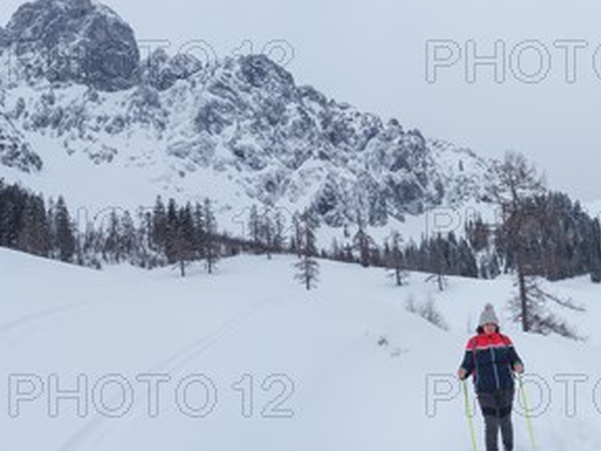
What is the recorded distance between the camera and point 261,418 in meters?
12.4

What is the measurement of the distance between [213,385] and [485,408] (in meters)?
6.45

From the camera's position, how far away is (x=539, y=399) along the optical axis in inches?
529

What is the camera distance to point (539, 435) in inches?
429

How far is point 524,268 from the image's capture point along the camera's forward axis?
30.0 metres

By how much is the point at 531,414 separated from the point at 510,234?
19.5 meters

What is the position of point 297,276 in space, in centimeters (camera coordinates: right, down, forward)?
(-73, 637, 7853)

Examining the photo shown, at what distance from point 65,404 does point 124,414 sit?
1.30 m

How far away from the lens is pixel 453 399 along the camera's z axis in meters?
13.9

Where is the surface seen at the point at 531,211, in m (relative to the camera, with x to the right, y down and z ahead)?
(10.47, -0.63, 30.79)

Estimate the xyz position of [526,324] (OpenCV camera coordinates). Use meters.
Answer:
(10.32, 4.62, 30.89)

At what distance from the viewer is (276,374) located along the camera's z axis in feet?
52.8

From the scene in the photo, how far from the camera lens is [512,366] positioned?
9.92 metres

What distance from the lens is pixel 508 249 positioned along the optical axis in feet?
102

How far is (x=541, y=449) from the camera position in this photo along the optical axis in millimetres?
10151
